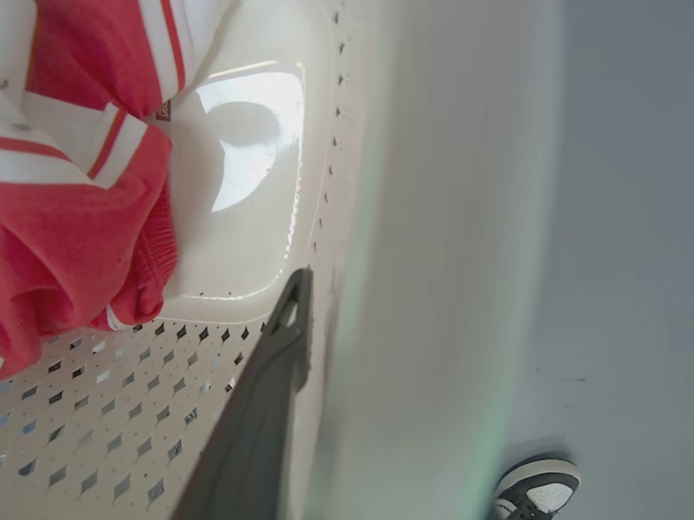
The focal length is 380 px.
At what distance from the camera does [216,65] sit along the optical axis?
0.175 m

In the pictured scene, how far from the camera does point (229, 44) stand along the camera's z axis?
0.570 ft

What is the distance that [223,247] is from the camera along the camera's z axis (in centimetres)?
20.9

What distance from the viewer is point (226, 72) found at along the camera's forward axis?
17.5 centimetres

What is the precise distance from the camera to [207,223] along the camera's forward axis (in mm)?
202

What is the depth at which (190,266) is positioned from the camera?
0.691ft

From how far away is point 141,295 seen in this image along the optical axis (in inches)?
6.98

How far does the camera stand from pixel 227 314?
0.710ft

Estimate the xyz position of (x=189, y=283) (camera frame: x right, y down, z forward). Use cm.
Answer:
(-9.2, 1.3, 21.4)

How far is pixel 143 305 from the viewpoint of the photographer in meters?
0.179
